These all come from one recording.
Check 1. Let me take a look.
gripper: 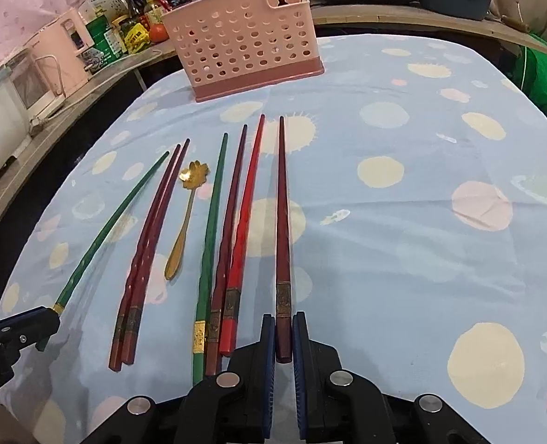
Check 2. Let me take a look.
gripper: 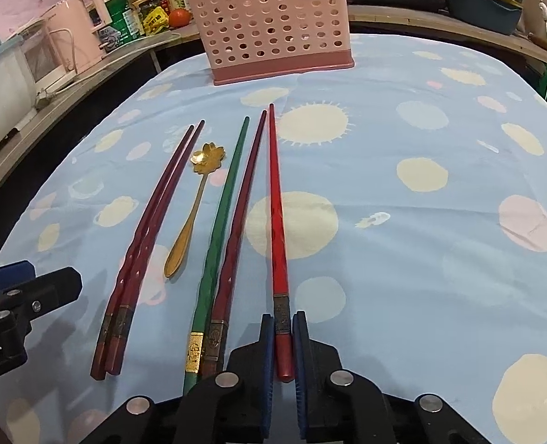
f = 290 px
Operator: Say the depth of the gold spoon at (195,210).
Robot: It's about 18.9 centimetres away.
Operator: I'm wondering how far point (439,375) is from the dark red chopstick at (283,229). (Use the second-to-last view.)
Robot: Just about 12.4 centimetres.
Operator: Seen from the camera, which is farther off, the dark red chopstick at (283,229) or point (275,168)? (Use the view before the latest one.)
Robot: Point (275,168) is the more distant one.
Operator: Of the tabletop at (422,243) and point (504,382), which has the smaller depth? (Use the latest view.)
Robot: Point (504,382), I think.
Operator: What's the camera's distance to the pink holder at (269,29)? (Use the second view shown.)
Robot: 29.1 centimetres from the camera.
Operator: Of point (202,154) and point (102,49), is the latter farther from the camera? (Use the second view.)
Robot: Yep.
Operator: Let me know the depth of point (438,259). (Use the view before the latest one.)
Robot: Somewhere near 14.6 centimetres.
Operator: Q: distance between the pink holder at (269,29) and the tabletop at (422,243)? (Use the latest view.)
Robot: Best guess: 30.0 centimetres.
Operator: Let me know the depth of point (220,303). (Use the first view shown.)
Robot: Around 16.2 centimetres.
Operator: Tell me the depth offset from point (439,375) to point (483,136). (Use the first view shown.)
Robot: About 9.5 centimetres further away.
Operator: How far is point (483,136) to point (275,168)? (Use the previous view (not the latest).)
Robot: My estimate is 19.3 centimetres.
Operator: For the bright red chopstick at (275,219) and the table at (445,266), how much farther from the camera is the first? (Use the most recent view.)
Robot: The gap is 3.8 centimetres.
